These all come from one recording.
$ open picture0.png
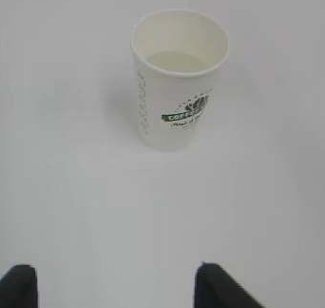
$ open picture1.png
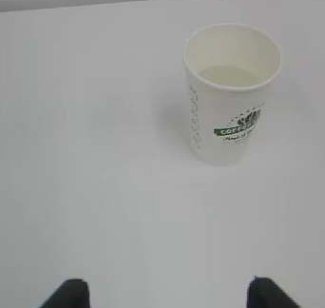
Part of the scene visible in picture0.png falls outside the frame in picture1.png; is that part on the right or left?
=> Right.
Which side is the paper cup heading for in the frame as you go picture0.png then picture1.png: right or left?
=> Right.
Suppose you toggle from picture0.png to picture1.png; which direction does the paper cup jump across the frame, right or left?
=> Right.
